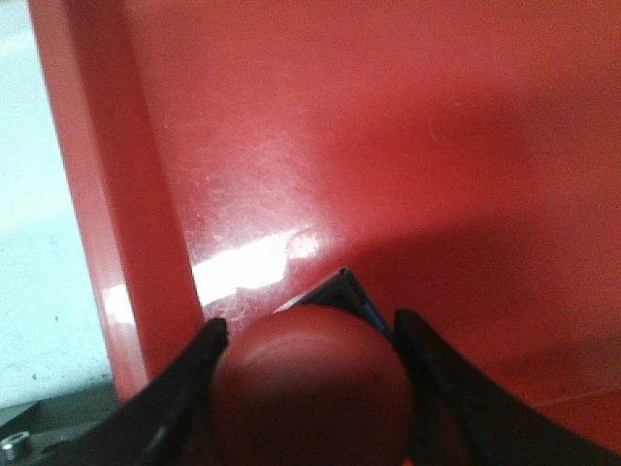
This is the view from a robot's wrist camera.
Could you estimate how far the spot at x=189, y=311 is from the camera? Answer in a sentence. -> The distance between the lens and the spot at x=189, y=311 is 17.2 cm.
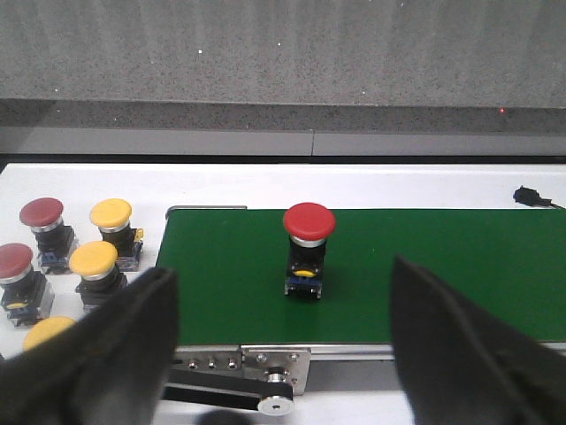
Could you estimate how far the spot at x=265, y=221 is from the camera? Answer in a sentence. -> The distance between the lens and the spot at x=265, y=221 is 42.3 cm.
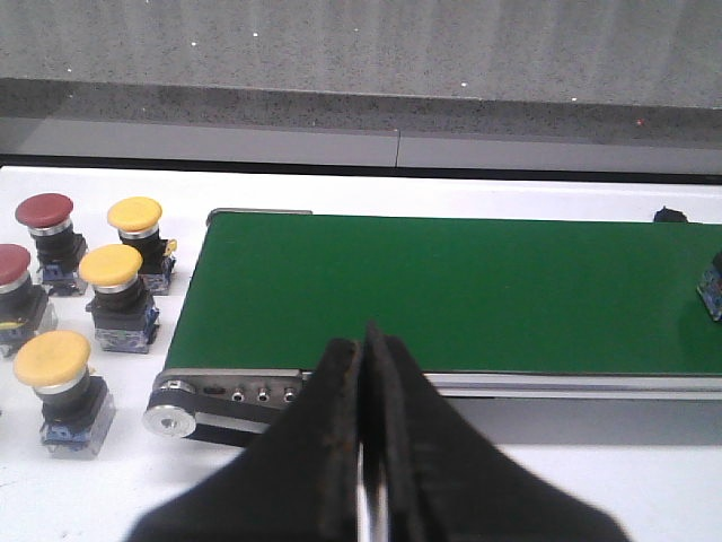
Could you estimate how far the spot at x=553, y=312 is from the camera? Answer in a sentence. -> The distance between the lens and the spot at x=553, y=312 is 36.2 cm.
